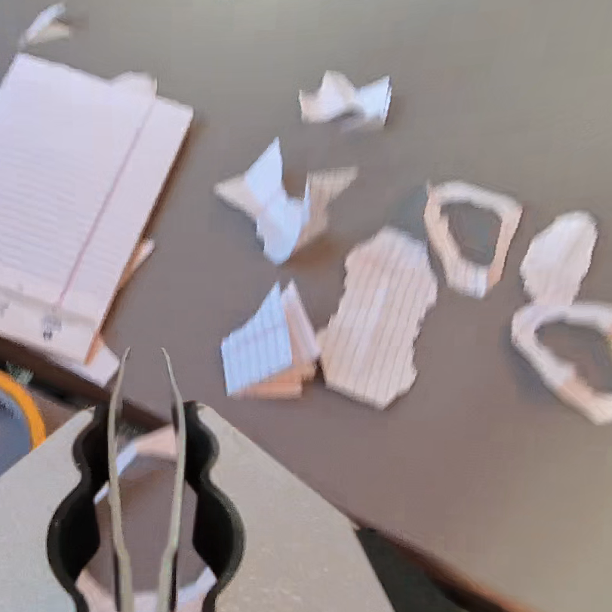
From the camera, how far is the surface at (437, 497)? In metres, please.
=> Roughly 0.362 metres from the viewpoint.
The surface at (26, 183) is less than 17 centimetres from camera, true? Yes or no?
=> No
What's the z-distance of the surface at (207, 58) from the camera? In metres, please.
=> I'd estimate 0.498 metres.
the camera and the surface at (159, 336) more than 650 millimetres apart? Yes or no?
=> No
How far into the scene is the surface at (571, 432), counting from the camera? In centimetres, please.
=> Looks like 41.2 centimetres.
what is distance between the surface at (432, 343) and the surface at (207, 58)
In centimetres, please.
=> ~26.5 centimetres
